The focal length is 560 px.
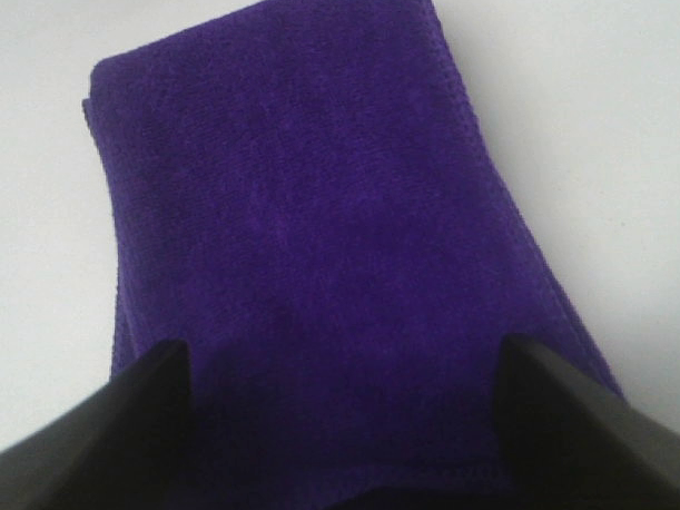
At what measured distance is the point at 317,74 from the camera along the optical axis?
0.156 m

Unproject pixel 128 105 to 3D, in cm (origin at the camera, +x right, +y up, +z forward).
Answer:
(-6.1, 4.3, 16.0)

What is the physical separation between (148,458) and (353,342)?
0.057 metres

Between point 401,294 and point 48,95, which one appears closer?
point 401,294

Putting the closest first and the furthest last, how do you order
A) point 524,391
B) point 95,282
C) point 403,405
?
point 524,391 → point 403,405 → point 95,282

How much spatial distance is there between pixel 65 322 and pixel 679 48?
0.702 ft

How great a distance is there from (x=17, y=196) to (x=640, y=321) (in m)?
0.207

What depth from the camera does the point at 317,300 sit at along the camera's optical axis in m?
0.143

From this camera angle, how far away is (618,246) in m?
0.164

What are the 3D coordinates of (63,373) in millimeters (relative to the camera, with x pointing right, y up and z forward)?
(-89, -38, 184)

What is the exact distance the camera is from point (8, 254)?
0.637 feet

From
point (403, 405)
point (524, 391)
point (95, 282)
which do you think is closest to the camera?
point (524, 391)

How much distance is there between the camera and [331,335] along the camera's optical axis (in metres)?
0.141

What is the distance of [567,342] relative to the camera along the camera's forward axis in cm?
13.6

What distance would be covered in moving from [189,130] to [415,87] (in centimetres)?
6.4

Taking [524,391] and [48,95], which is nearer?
[524,391]

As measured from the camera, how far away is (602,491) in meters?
0.079

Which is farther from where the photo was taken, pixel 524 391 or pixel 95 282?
pixel 95 282

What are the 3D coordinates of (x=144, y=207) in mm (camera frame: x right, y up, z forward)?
(-53, 13, 151)

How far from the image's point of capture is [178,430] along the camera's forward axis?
0.113 meters

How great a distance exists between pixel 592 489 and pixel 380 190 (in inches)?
3.34

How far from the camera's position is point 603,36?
17.5cm

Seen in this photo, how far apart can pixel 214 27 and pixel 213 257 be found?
7.1 cm
